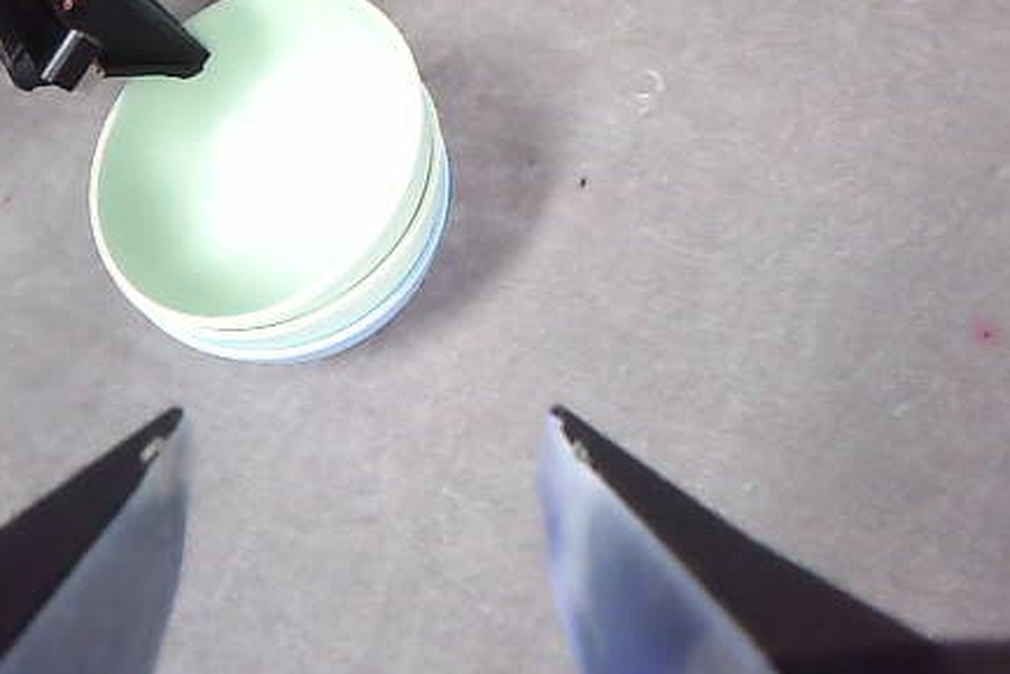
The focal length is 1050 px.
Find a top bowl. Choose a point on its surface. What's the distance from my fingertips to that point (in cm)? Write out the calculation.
Where the fingertips would meet: pixel (367, 435), depth ≈ 13.4 cm
Top bowl: pixel (253, 183), depth ≈ 43.1 cm
Forward = object depth - fingertip depth = 43.1 - 13.4 = 29.7 cm
Right of the fingertips ≈ -4.7 cm
Down from the fingertips ≈ -4.6 cm
Straight-line distance = √(forward² + right² + down²) = √(29.7² + (-4.7)² + (-4.6)²) = 30.4 cm
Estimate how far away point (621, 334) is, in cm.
41.4
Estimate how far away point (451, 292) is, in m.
0.434
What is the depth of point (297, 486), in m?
0.413
